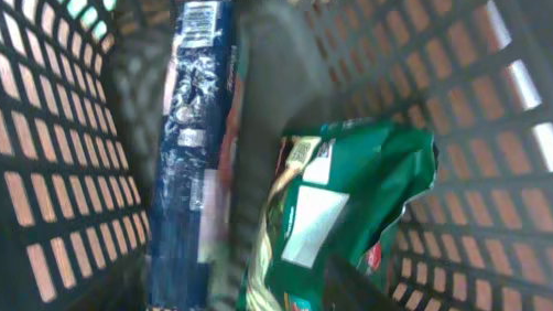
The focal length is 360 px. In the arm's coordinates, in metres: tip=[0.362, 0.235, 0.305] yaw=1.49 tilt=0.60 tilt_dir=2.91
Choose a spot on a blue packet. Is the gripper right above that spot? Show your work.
Blue packet: at (191, 183)
Where the gripper would land: (213, 221)
Gap right in the image ≈ -0.018 m
Gap up in the image ≈ 0.029 m
Image right, in the arm's axes = (cos(yaw), sin(yaw)) = (cos(1.49), sin(1.49)) = (0.081, 0.997)
Image up, in the arm's axes = (-sin(yaw), cos(yaw)) = (-0.997, 0.081)
Move = gap right * image right + gap up * image up = -0.018 * (0.081, 0.997) + 0.029 * (-0.997, 0.081) = (-0.030, -0.016) m
Goal = tip + move = (0.362, 0.235) + (-0.030, -0.016) = (0.332, 0.219) m
Length of the move = sqrt((-0.030)^2 + (-0.016)^2) = 0.034 m
Lined up (within 0.02 m)? 0.034 >= 0.02, so no
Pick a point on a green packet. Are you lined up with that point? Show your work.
Green packet: at (329, 194)
Where the gripper would land: (213, 221)
Gap right in the image ≈ 0.088 m
Gap up in the image ≈ 0.020 m
Image right, in the arm's axes = (cos(yaw), sin(yaw)) = (cos(1.49), sin(1.49)) = (0.081, 0.997)
Image up, in the arm's axes = (-sin(yaw), cos(yaw)) = (-0.997, 0.081)
Move = gap right * image right + gap up * image up = 0.088 * (0.081, 0.997) + 0.020 * (-0.997, 0.081) = (-0.013, 0.089) m
Goal = tip + move = (0.362, 0.235) + (-0.013, 0.089) = (0.349, 0.324) m
Length of the move = sqrt((-0.013)^2 + 0.089^2) = 0.090 m
Lined up (within 0.02 m)? 0.090 >= 0.02, so no
